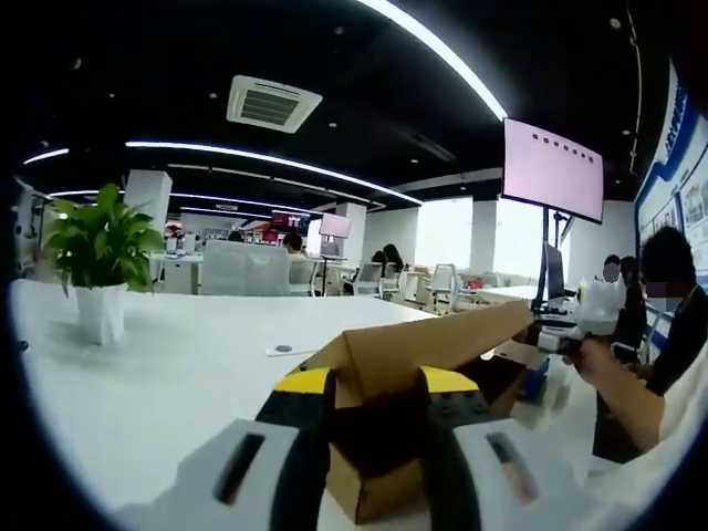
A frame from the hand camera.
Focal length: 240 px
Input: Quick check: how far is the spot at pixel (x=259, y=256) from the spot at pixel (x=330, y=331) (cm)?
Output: 65.1
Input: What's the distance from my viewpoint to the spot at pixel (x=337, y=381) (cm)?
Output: 11.0
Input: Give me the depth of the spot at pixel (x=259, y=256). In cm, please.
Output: 107.1
